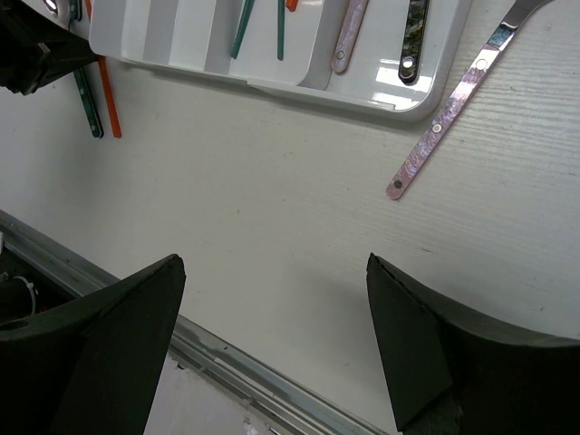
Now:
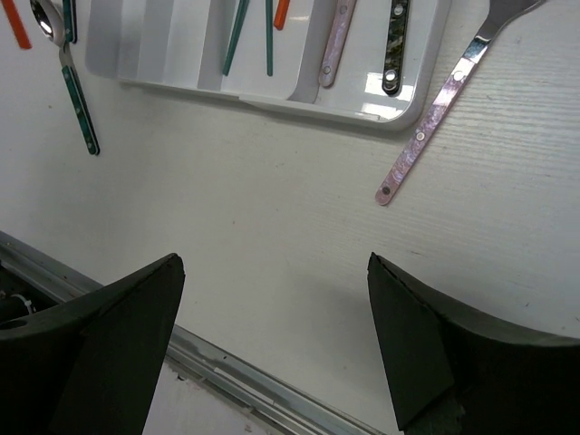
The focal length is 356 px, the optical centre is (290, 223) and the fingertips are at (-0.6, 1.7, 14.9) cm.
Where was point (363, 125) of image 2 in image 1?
[377, 114]
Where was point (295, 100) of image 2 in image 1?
[306, 86]
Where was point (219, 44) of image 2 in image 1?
[228, 25]
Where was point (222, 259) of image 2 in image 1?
[226, 250]
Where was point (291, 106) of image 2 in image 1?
[301, 92]
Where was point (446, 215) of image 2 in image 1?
[460, 212]
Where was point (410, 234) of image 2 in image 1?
[421, 230]
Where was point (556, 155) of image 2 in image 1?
out of view
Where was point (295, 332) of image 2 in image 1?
[298, 326]
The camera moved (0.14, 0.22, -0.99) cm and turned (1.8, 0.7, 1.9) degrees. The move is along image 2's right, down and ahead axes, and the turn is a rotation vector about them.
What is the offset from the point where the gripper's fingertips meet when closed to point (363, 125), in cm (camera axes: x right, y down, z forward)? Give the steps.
Same point in image 1: (377, 114)
Lens distortion: small
Without the rotation = (377, 114) rotated by (-1.8, -0.7, -1.9) degrees = (368, 124)
Parallax in x = 368 - 363 = 5 px, too small to triangulate
Estimated depth ~ 27.3 cm
Right of the camera = (x - centre x) * depth / focal length = (363 - 290) * 27.3 / 356 = 5.6 cm
Down from the camera = (y - centre y) * depth / focal length = (125 - 223) * 27.3 / 356 = -7.5 cm
Offset = (right, down, depth) - fingertips = (5.6, -7.5, 27.3) - (-0.6, 1.7, 14.9) = (6.2, -9.2, 12.4) cm
Would closing now pinch that exact spot? no
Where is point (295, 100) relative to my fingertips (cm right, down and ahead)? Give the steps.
Same point in image 1: (306, 86)
Lens distortion: small
Without the rotation = (306, 86) rotated by (-1.8, -0.7, -1.9) degrees = (297, 98)
Parallax in x = 297 - 295 = 2 px, too small to triangulate
Estimated depth ~ 27.4 cm
Right of the camera = (x - centre x) * depth / focal length = (295 - 290) * 27.4 / 356 = 0.4 cm
Down from the camera = (y - centre y) * depth / focal length = (100 - 223) * 27.4 / 356 = -9.5 cm
Offset = (right, down, depth) - fingertips = (0.4, -9.5, 27.4) - (-0.6, 1.7, 14.9) = (1.0, -11.2, 12.5) cm
Would closing now pinch that exact spot? no
